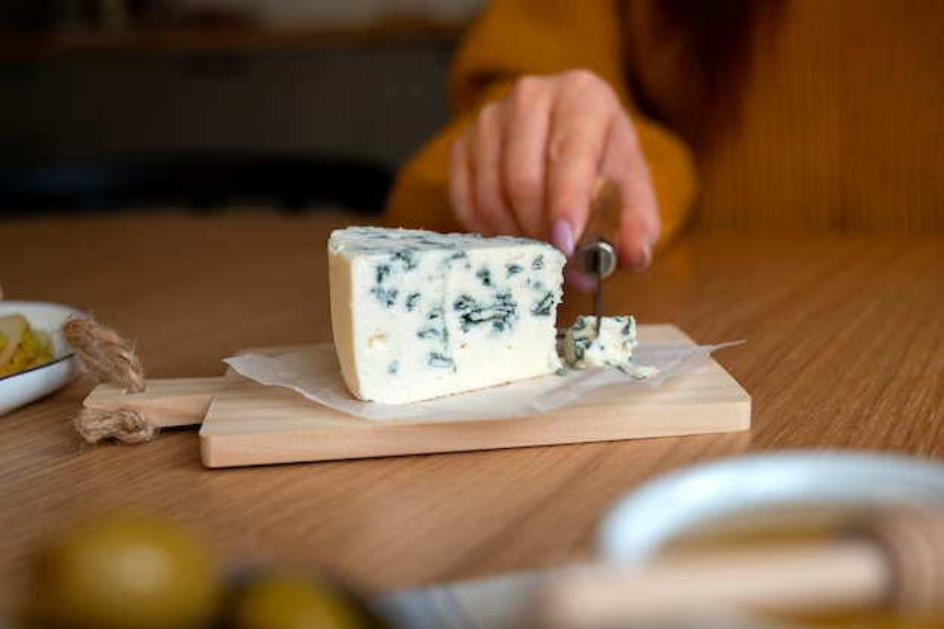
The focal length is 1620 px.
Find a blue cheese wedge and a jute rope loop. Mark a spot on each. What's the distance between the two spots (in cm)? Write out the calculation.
Blue cheese wedge: at (439, 311), depth: about 67.2 cm
Jute rope loop: at (107, 368), depth: about 67.6 cm
Difference across the image: about 14.0 cm
Depth difference = 67.6 - 67.2 = 0.4 cm
Straight-line distance = sqrt(difference across the image^2 + depth difference^2) = sqrt(14.0^2 + 0.4^2) = 14.0 cm
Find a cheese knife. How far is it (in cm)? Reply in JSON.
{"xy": [600, 239], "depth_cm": 73.3}
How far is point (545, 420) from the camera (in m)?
0.627
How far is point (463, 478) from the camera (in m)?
0.598
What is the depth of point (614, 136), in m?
0.852
